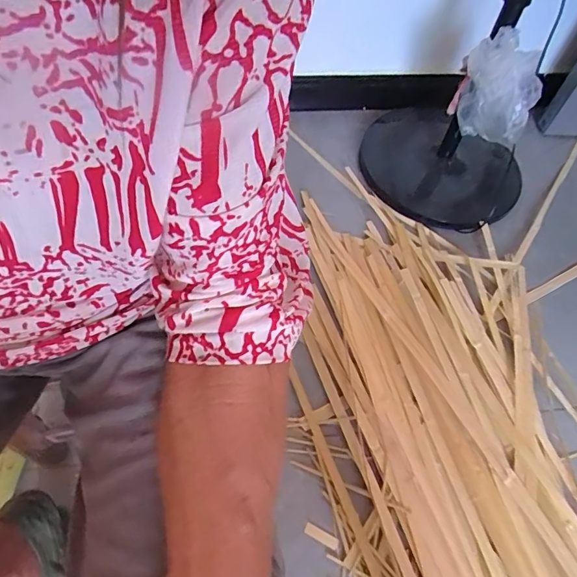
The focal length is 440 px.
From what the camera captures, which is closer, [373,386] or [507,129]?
[373,386]

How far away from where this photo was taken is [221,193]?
21.1cm

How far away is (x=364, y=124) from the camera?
1.132 meters

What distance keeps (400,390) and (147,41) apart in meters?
0.691

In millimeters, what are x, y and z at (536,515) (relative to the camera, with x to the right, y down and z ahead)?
(364, 333, 652)

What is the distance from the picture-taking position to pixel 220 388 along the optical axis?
0.247m

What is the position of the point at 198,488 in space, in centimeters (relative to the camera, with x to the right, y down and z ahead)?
(-4.6, 10.2, 22.6)

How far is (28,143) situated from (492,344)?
80.1 cm

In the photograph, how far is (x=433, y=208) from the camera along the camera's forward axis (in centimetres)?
109.1

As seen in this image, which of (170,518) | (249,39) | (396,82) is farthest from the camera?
(396,82)

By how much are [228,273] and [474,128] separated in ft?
2.829

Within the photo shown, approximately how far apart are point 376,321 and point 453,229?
365mm

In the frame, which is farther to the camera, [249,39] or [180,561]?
[180,561]

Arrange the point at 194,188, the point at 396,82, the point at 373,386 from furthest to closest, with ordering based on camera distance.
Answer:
the point at 396,82, the point at 373,386, the point at 194,188

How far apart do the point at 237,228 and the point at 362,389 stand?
1.887 ft

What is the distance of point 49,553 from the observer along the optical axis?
1.751 feet

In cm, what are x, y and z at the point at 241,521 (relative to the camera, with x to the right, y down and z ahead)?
(-2.3, 11.4, 21.8)

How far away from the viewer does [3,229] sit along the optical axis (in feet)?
0.773

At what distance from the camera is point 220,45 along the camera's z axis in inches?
6.92

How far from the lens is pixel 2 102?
18.5cm

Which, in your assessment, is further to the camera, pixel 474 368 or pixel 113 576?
pixel 474 368

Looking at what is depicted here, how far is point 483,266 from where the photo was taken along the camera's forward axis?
898 mm

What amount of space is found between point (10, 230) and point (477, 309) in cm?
80.8
